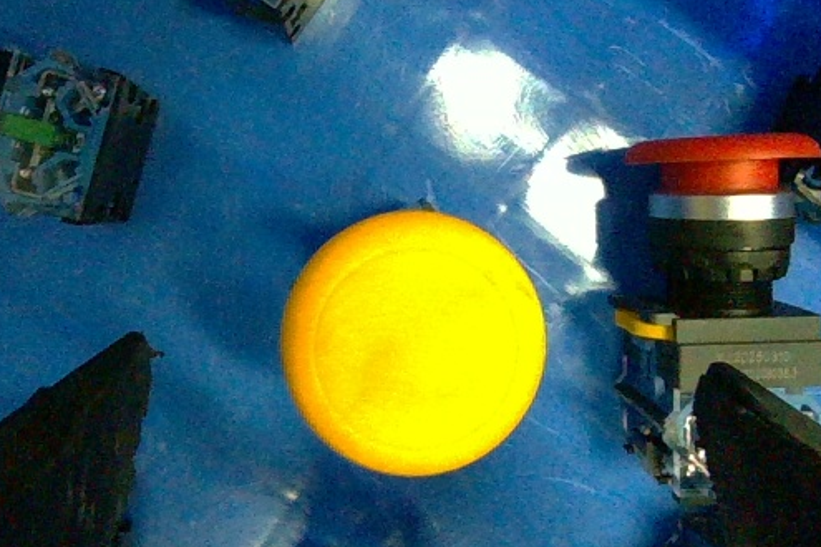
Q: If I put my fingers on the left side of the red button at pixel [722, 169], from the camera's view, are they between the red button at pixel [722, 169] and the yellow cap at pixel [412, 338]?
A: Yes
Q: In standard image pixel coordinates, would the check x(the yellow cap at pixel [412, 338]) < x(the red button at pixel [722, 169]) pass?
A: Yes
Q: Dragging both straight at the camera, does the yellow cap at pixel [412, 338] reach it before the red button at pixel [722, 169]?
A: Yes
